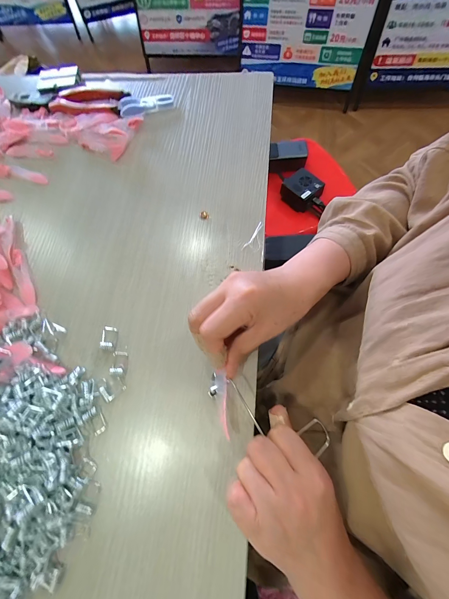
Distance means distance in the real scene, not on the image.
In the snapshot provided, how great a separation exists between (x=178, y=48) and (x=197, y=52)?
122 millimetres

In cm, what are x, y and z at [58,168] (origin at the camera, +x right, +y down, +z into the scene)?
(-22.9, -18.0, 35.9)

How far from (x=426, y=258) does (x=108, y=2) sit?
2.853 meters

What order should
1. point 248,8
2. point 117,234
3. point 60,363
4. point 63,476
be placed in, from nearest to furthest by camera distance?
point 63,476 → point 60,363 → point 117,234 → point 248,8

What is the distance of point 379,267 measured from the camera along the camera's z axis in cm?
24.2

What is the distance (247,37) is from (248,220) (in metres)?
1.579

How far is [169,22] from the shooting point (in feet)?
4.991

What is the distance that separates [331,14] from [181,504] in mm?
1905

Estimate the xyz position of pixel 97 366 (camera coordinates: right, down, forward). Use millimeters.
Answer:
(-129, 68, 264)

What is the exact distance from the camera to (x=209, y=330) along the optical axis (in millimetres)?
199

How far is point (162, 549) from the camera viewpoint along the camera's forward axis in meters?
0.209

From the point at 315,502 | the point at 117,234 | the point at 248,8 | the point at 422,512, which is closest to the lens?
the point at 422,512

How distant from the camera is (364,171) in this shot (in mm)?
1291

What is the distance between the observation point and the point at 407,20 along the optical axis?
1.234 metres

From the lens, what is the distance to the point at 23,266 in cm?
30.5

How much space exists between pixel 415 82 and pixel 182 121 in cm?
167.8

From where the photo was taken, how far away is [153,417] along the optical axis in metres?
0.247

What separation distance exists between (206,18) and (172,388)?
2.034 meters

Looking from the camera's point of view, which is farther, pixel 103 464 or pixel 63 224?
pixel 63 224

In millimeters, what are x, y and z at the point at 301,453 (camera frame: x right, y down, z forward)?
(60, 119, 200)

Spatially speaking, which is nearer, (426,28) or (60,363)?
(60,363)

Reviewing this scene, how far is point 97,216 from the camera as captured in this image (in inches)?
12.90
